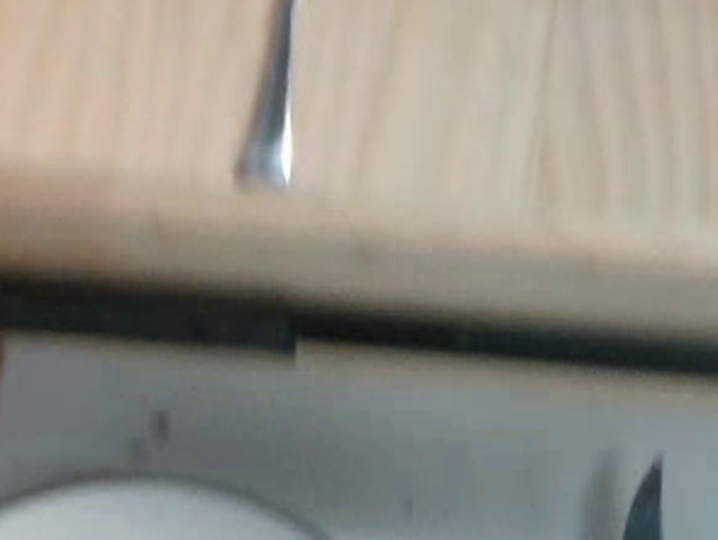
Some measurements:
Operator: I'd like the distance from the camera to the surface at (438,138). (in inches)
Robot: 20.4 inches.
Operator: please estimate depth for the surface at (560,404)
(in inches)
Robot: 19.1 inches.
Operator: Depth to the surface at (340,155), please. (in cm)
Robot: 51.7 centimeters.
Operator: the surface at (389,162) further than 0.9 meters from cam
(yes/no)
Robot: No.
